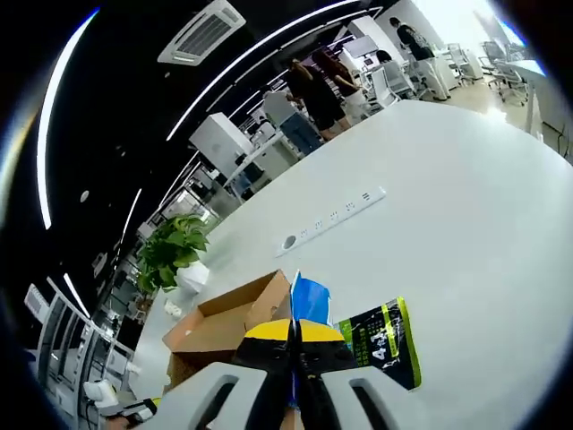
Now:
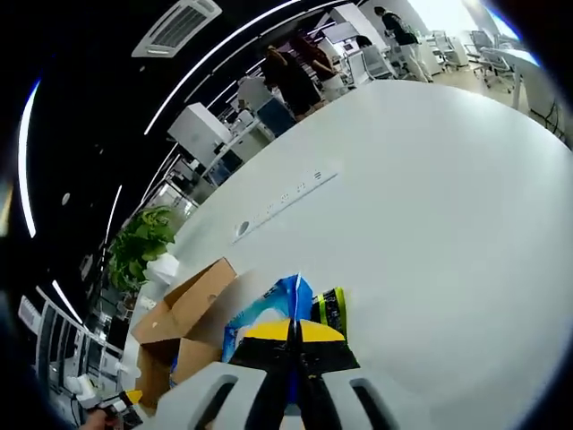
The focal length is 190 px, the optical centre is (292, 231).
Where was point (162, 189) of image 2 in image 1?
[180, 195]
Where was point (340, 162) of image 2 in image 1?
[385, 185]
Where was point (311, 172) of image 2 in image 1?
[357, 192]
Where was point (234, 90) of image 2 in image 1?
[255, 102]
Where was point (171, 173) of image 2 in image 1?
[190, 180]
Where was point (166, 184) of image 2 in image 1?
[185, 191]
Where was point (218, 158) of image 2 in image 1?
[241, 169]
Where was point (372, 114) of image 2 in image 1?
[408, 138]
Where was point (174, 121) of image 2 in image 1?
[195, 129]
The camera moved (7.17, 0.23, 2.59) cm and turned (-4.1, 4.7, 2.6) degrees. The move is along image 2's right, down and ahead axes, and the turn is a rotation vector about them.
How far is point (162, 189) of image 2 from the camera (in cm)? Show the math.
In image 1: (180, 195)
Lens distortion: too large to triangulate
Estimated depth ≈ 496.1 cm
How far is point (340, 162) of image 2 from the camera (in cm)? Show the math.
In image 1: (385, 185)
Lens distortion: too large to triangulate
Estimated depth ≈ 35.5 cm
